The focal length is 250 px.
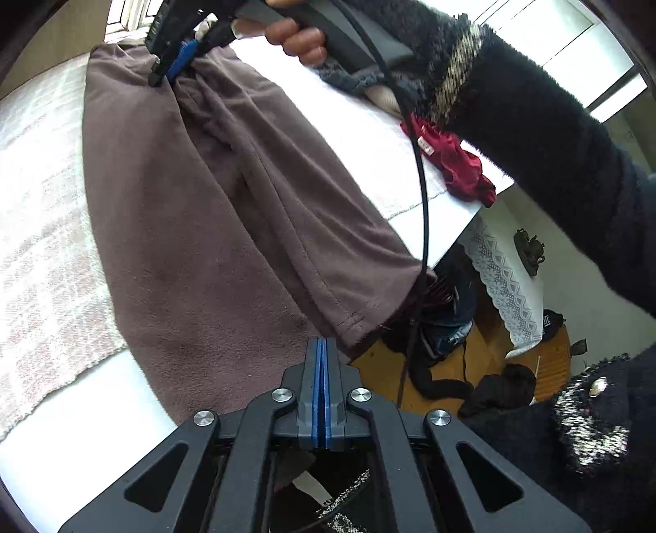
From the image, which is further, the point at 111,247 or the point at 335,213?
the point at 335,213

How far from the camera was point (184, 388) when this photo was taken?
0.10m

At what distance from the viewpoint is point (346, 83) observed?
343 millimetres

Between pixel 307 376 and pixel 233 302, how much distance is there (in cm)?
6.4

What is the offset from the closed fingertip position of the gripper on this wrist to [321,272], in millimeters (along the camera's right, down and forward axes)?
(-2, -38, 31)

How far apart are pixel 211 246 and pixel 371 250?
113 millimetres

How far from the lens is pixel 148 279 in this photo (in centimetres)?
11.2

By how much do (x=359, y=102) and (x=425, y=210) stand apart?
0.25 meters

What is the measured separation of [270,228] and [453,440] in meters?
0.15

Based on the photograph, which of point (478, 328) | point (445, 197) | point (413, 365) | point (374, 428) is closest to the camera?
point (374, 428)

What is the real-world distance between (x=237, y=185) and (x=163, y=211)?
5.8 cm

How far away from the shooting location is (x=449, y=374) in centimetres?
84.3

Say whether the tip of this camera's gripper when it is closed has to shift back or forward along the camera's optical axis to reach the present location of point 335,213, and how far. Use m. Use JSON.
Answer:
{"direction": "forward", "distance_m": 0.056}

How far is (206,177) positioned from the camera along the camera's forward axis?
0.14m

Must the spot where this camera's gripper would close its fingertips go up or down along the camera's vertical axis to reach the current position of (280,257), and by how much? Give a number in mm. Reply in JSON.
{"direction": "up", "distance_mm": 48}

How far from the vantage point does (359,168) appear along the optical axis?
0.26 metres

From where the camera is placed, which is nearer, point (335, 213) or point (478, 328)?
point (335, 213)

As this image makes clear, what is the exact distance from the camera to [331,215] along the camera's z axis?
185 millimetres

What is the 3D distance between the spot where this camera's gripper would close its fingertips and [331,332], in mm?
23

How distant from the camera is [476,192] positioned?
0.39 metres

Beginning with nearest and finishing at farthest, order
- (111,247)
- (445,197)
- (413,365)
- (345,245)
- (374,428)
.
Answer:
(374,428)
(111,247)
(345,245)
(445,197)
(413,365)

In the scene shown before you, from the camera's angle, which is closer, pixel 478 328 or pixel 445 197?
pixel 445 197

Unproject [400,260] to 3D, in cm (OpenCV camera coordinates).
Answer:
(6.0, -1.4, 19.4)

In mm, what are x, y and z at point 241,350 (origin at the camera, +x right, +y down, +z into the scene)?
(-44, 38, 123)

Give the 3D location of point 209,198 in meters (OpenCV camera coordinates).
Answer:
(-0.070, -0.048, 0.137)

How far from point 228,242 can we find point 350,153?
7.77 inches

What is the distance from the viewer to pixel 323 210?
0.18 metres
